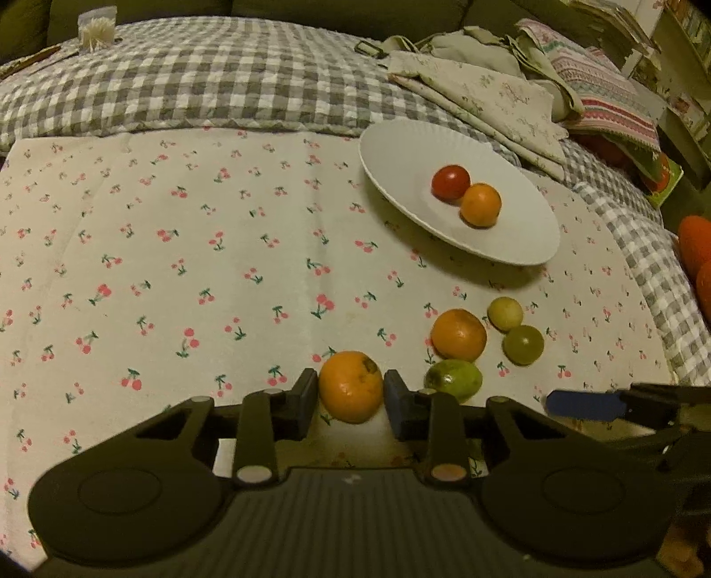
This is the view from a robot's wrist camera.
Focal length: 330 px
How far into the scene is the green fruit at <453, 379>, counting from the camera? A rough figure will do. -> 18 centimeters, roughly.
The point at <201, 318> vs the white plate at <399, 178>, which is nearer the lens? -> The point at <201, 318> is in front.
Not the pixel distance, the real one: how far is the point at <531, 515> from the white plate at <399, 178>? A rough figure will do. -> My estimate is 29 centimeters.
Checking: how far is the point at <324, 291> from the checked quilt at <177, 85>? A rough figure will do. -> Approximately 29 centimeters.
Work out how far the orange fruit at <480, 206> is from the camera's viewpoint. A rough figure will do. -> About 28 centimeters.
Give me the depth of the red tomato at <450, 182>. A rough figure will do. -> The camera is 29 centimeters from the red tomato at <450, 182>.
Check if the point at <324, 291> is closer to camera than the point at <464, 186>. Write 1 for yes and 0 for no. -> 1
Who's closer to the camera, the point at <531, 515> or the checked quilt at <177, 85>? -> It looks like the point at <531, 515> is nearer.
